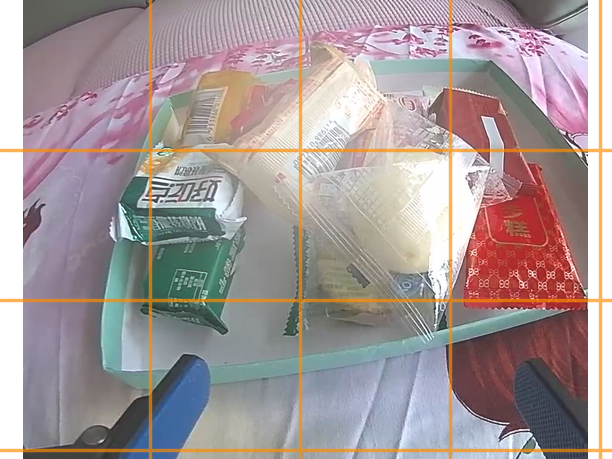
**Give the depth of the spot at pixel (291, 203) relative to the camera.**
15.7 cm.

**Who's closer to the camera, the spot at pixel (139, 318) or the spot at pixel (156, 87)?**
The spot at pixel (139, 318).

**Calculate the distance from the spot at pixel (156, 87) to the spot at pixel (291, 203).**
30.8 cm.

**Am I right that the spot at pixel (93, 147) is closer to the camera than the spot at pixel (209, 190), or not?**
No.

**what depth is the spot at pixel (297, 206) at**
15.6 cm.

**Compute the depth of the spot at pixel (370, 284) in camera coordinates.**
15.3 cm.

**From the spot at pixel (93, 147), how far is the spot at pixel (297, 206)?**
27.3 cm.

